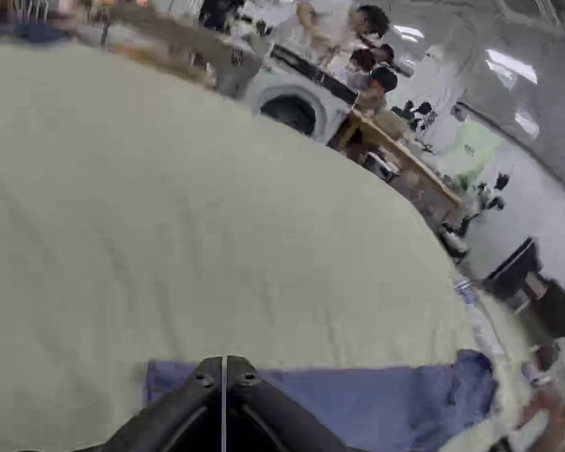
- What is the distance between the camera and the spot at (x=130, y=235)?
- Approximately 9.4 in.
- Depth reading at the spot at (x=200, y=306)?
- The spot at (x=200, y=306) sits about 9.4 in away.
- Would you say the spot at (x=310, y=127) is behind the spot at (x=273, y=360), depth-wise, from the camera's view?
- Yep.
